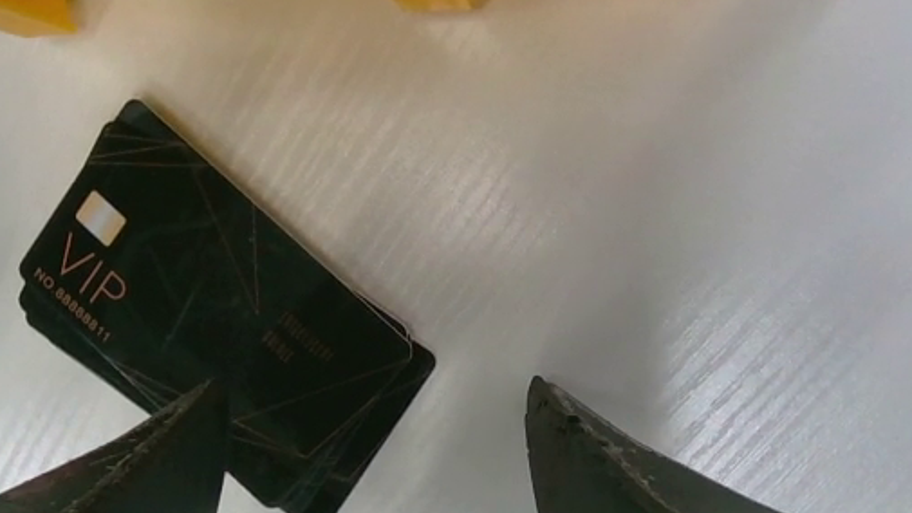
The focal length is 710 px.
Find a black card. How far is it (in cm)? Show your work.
Position in the image: (161, 279)
Endpoints: (65, 198), (383, 439)
Size in the image = sqrt((383 - 65)**2 + (439 - 198)**2) = 399 px
Actual size ~ 9.4 cm
Distance = focal length * actual size / size in the image = 710 * 9.4 / 399 = 16.7 cm
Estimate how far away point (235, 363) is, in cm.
16.4
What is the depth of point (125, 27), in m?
0.159
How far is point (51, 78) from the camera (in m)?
0.165
